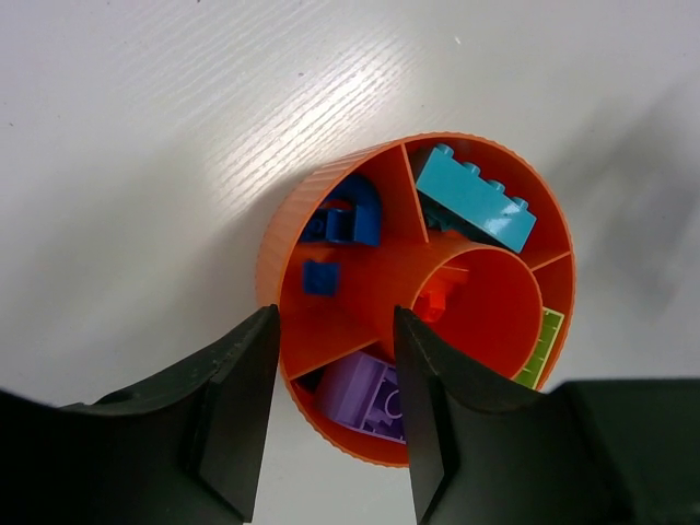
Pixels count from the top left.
- lateral delta fingertips to the purple lego at <356, 396>
A rough figure will do.
- 7 mm to the right
